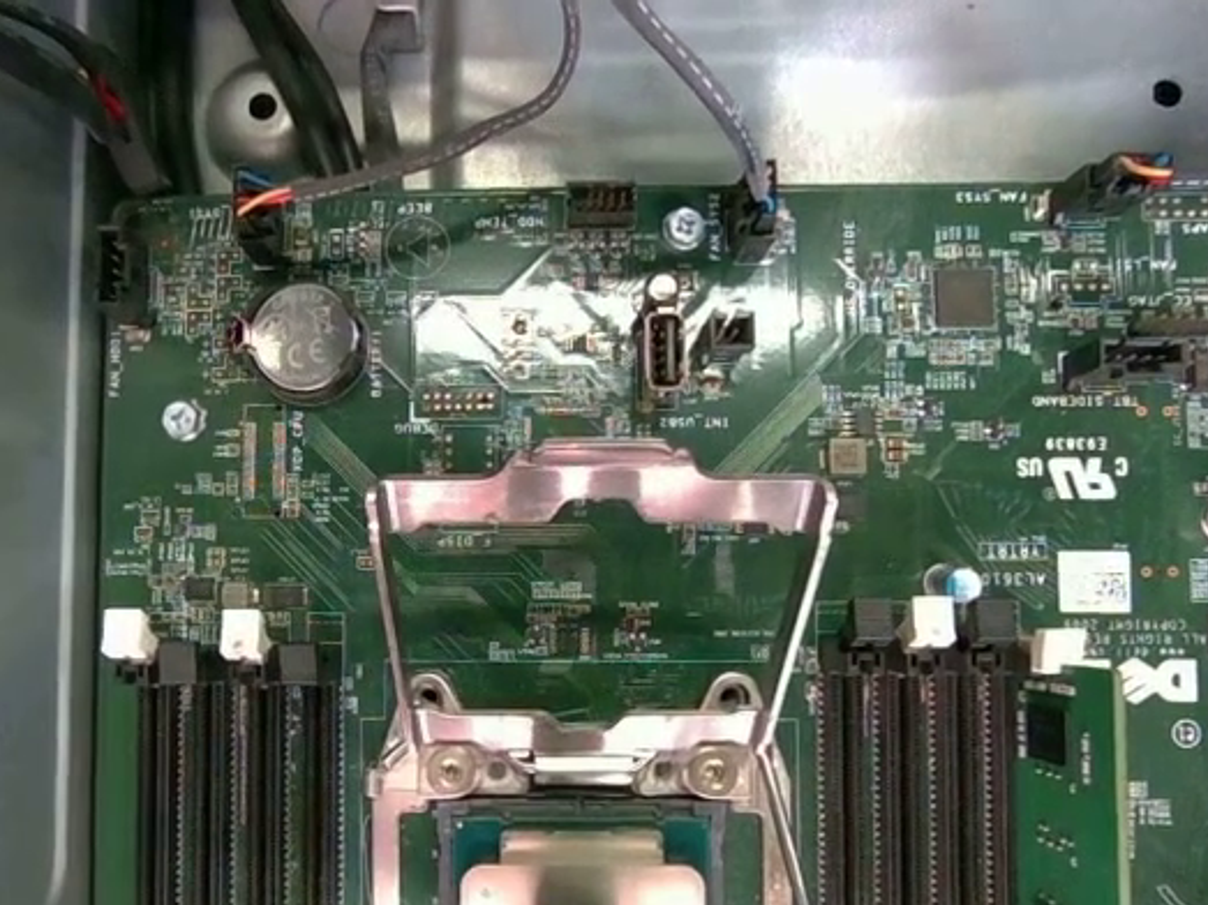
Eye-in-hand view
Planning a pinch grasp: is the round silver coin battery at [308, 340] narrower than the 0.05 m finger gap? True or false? true
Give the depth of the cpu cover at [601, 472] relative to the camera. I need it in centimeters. 11.5 cm
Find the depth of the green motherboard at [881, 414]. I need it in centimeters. 16.9 cm
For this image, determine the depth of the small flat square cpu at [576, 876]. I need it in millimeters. 159 mm
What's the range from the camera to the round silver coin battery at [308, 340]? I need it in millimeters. 167 mm
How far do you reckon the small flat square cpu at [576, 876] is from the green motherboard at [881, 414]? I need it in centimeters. 10.1 cm
